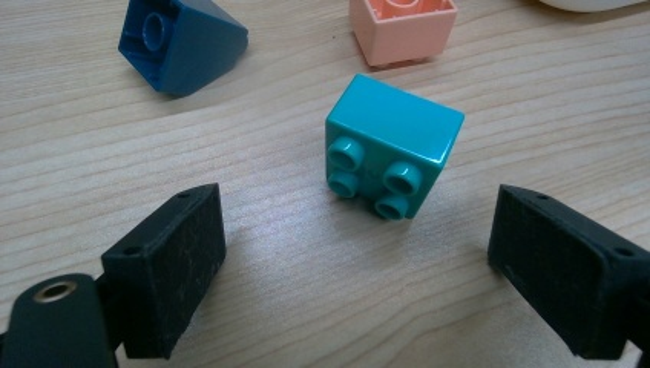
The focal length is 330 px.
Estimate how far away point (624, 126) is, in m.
0.12
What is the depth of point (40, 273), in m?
0.10
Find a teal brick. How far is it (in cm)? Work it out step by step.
Location: (391, 144)
Edge pixels: (326, 123), (440, 172)
Size in pixels = sqrt((440 - 326)**2 + (172 - 123)**2) = 124 px
Real size ~ 3.1 cm
Distance = focal length * real size / size in pixels = 330 * 3.1 / 124 = 8.2 cm
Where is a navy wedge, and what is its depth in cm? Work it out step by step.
Location: (180, 42)
Edge pixels: (118, 49), (246, 49)
Size in pixels = 246 - 118 = 128 px
Real size ~ 4.7 cm
Distance = focal length * real size / size in pixels = 330 * 4.7 / 128 = 12.1 cm
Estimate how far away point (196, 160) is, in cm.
11.8
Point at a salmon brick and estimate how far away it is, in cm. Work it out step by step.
Location: (402, 26)
Edge pixels: (354, 33), (449, 33)
Size in pixels = 449 - 354 = 95 px
Real size ~ 3.7 cm
Distance = focal length * real size / size in pixels = 330 * 3.7 / 95 = 12.9 cm
